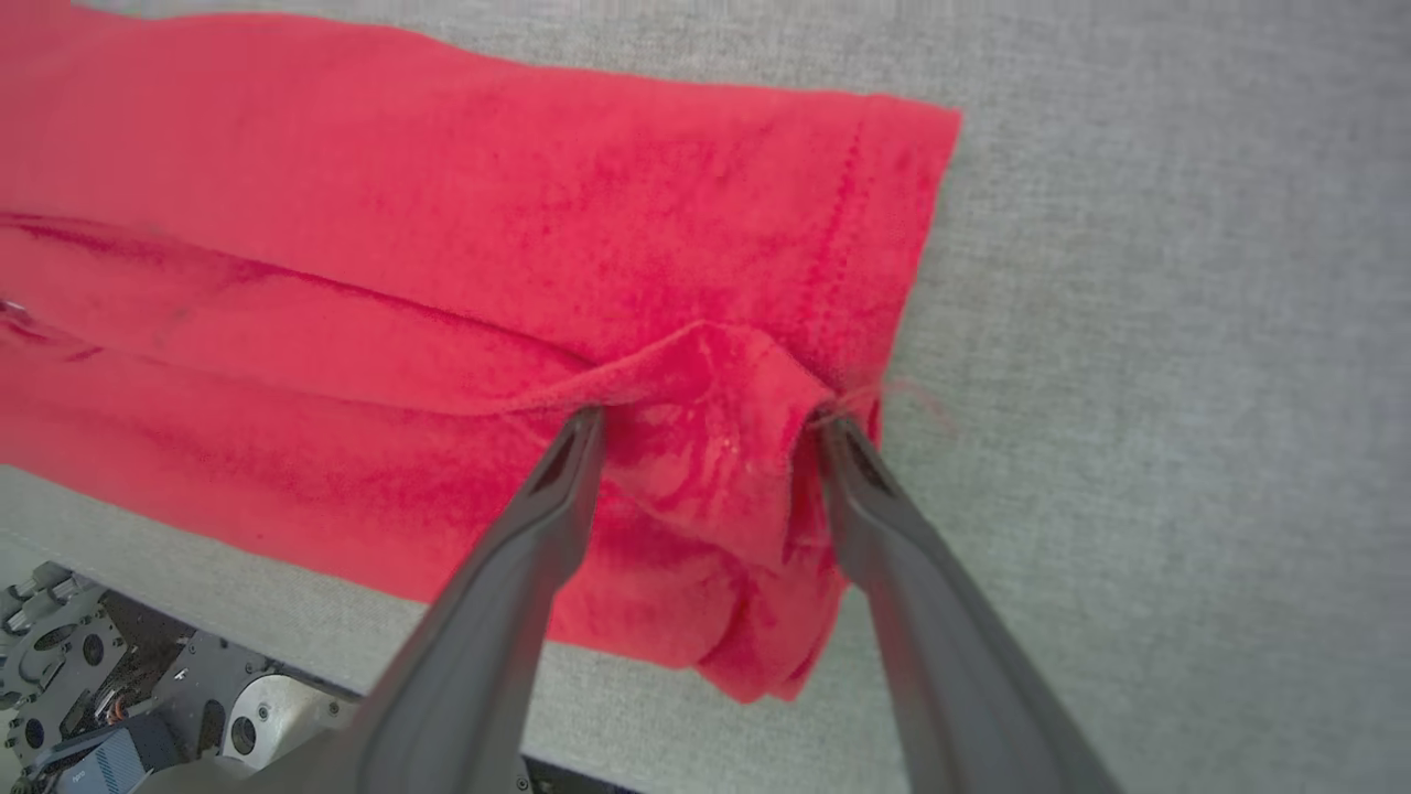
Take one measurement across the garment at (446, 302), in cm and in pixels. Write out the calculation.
Actual size ≈ 13.0 cm
Edges: (406, 595), (481, 56)
Size in pixels = sqrt((481 - 406)^2 + (595 - 56)^2) = 544 px
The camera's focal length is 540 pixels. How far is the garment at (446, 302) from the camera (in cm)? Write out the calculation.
Distance = focal length * actual size / size in pixels = 540 * 13.0 / 544 = 12.9 cm
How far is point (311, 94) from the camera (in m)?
0.122
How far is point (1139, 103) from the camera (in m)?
0.108
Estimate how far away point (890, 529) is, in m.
0.076
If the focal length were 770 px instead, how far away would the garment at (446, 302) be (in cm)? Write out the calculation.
Distance = focal length * actual size / size in pixels = 770 * 13.0 / 544 = 18.4 cm
